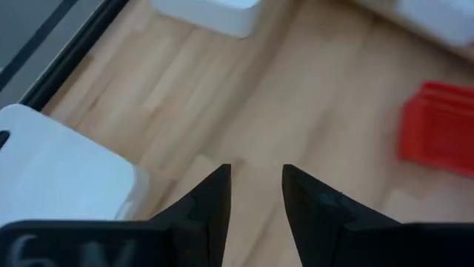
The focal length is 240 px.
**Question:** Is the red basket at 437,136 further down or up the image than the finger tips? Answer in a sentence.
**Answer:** In the image, the red basket at 437,136 appears further up.

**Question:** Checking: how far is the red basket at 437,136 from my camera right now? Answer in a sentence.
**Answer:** The distance between the camera and the red basket at 437,136 comes out to 365 millimetres.

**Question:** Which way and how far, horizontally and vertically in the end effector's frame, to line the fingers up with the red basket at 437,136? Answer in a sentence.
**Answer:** In the end effector's frame, pointing the fingers straight at the red basket at 437,136 calls for a shift of 295 millimetres to the right and 71 millimetres down.

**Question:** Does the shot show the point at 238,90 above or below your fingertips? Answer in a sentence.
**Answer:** The point at 238,90 appears above the fingertips in the shot.

